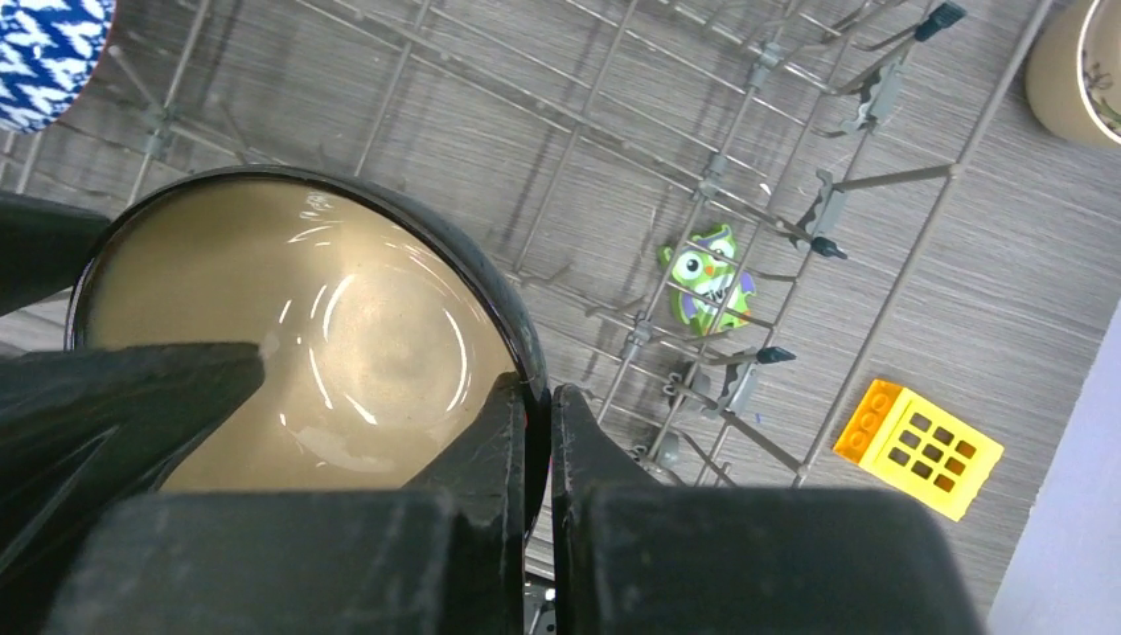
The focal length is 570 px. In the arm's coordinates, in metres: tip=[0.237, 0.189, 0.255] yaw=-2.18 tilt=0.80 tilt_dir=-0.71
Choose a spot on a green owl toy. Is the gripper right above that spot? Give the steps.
Green owl toy: at (702, 274)
Going straight down, the gripper lands at: (511, 323)
Offset right in the picture ~ 0.127 m
Offset up in the picture ~ 0.033 m
Picture right, in the arm's axes = (cos(yaw), sin(yaw)) = (cos(-2.18), sin(-2.18)) = (-0.572, -0.820)
Picture up, in the arm's axes = (-sin(yaw), cos(yaw)) = (0.820, -0.572)
Move = offset right * picture right + offset up * picture up = 0.127 * (-0.572, -0.820) + 0.033 * (0.820, -0.572) = (-0.046, -0.123) m
Target = tip + move = (0.237, 0.189) + (-0.046, -0.123) = (0.191, 0.066) m
Length of the move = sqrt((-0.046)**2 + (-0.123)**2) = 0.131 m
Lined up (within 0.02 m)? 0.131 >= 0.02, so no
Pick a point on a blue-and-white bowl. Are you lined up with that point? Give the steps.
Blue-and-white bowl: at (52, 29)
Going straight down, the gripper lands at: (511, 323)
Offset right in the picture ~ -0.199 m
Offset up in the picture ~ 0.134 m
Picture right, in the arm's axes = (cos(yaw), sin(yaw)) = (cos(-2.18), sin(-2.18)) = (-0.572, -0.820)
Picture up, in the arm's axes = (-sin(yaw), cos(yaw)) = (0.820, -0.572)
Move = offset right * picture right + offset up * picture up = -0.199 * (-0.572, -0.820) + 0.134 * (0.820, -0.572) = (0.224, 0.087) m
Target = tip + move = (0.237, 0.189) + (0.224, 0.087) = (0.461, 0.276) m
Length of the move = sqrt(0.224**2 + 0.087**2) = 0.240 m
Lined up (within 0.02 m)? 0.240 >= 0.02, so no
